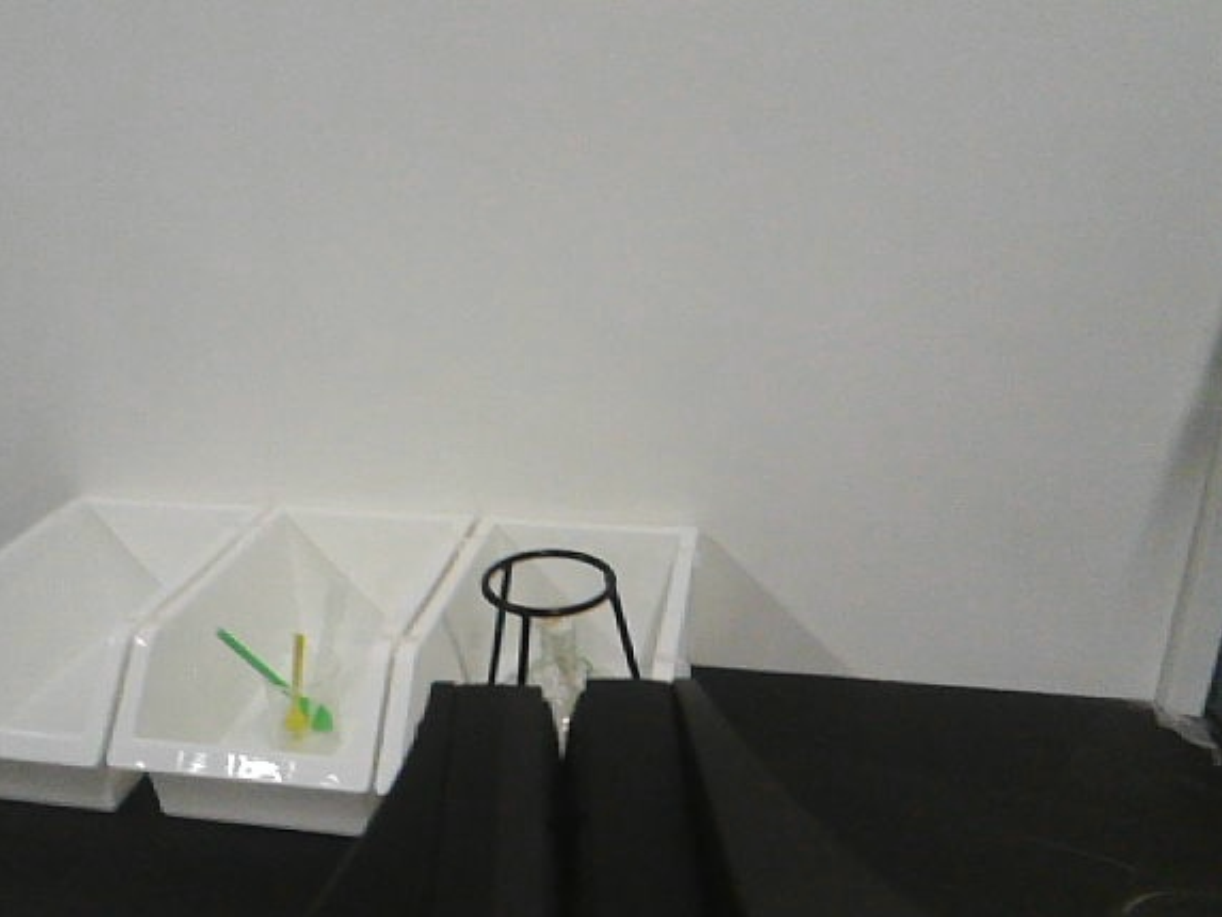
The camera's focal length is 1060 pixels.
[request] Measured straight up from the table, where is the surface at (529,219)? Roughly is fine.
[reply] It's 13 in up.
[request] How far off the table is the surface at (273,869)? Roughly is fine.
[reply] Its height is 0 in.
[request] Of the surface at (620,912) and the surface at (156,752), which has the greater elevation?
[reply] The surface at (620,912) is higher.
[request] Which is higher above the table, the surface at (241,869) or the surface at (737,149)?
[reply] It's the surface at (737,149).
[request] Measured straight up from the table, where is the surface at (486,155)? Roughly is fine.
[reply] Its height is 14 in.
